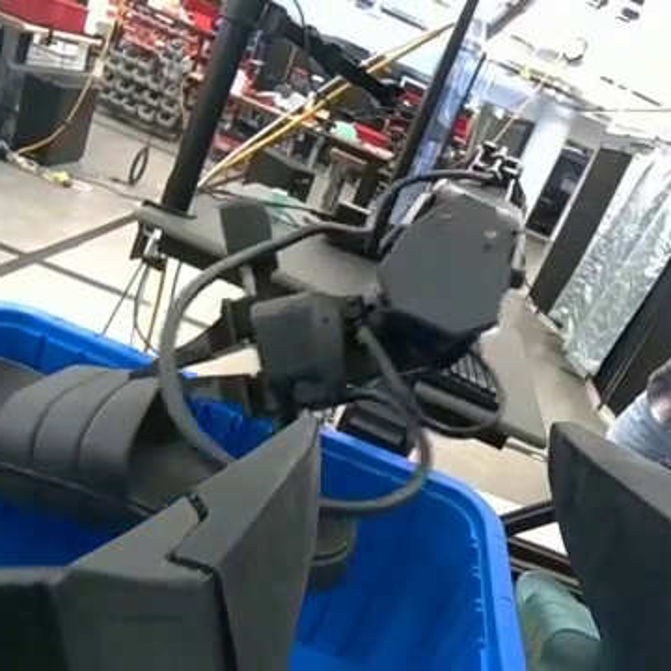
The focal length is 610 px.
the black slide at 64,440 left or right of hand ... Left.
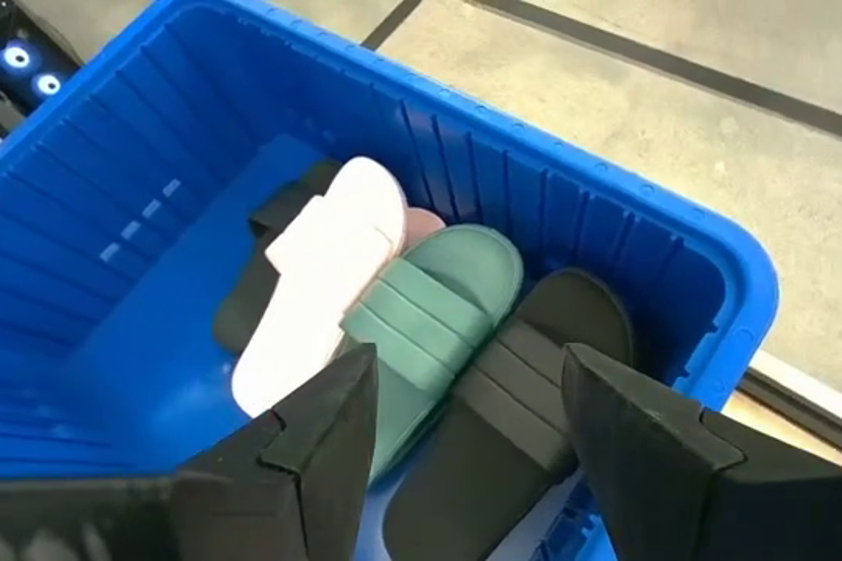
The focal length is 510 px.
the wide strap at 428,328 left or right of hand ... Left.
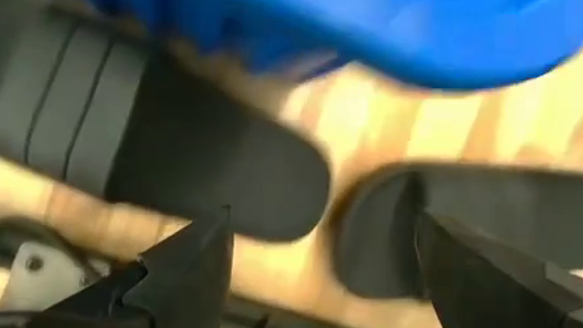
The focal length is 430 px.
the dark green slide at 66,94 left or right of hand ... Left.
